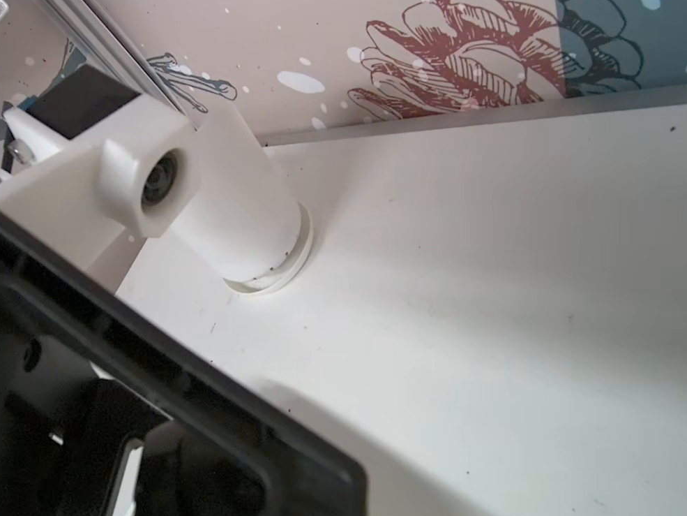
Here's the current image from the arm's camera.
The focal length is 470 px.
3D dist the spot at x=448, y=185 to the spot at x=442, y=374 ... 17.1 centimeters
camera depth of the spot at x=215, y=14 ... 55.5 centimeters
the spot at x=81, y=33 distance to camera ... 59.9 centimeters
